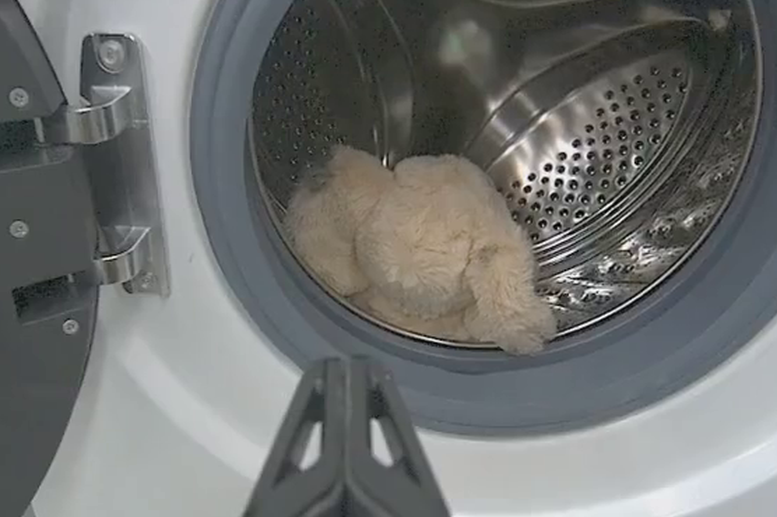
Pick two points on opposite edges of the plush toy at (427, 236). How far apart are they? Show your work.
Real span ≈ 12.7 cm
Endpoints: (409, 329), (444, 155)
Span in the image = √((444 − 409)² + (329 − 155)²) = 177 px
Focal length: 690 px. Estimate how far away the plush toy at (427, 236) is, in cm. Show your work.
Distance from the camera = focal length × real span / span in the image = 690 × 12.7 / 177 = 49.5 cm
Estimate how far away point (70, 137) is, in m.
0.317
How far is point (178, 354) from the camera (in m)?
0.426
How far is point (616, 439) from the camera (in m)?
0.438
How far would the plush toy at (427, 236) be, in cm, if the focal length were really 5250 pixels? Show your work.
Distance from the camera = focal length × real span / span in the image = 5250 × 12.7 / 177 = 376.7 cm
